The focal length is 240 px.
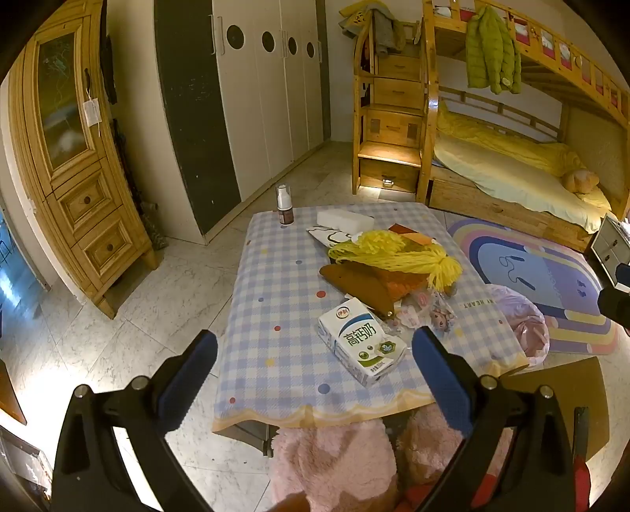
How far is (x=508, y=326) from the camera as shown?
0.311 metres

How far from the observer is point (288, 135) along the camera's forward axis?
5.766 ft

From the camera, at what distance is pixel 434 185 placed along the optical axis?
1308 mm

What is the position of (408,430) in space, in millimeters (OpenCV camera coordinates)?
(137, 237, 273)

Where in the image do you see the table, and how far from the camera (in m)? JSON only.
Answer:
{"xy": [276, 355], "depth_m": 0.316}

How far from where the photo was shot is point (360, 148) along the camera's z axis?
4.576 ft

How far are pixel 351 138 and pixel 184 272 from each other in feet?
8.005

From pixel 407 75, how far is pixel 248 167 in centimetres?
173.5

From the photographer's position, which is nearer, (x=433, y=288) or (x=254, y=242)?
(x=433, y=288)

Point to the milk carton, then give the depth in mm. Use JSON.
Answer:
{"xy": [360, 342], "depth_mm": 288}

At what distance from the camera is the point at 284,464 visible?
0.712 feet

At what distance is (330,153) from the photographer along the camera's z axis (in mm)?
2302

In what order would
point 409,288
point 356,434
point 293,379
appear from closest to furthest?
point 356,434
point 293,379
point 409,288

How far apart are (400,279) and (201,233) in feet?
3.733

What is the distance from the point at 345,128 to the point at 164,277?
2523mm

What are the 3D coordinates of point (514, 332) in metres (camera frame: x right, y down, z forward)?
(0.624, 0.204, 0.542)

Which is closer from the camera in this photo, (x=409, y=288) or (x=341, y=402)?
(x=341, y=402)

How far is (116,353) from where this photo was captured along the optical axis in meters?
0.736

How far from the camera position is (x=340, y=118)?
248.4cm
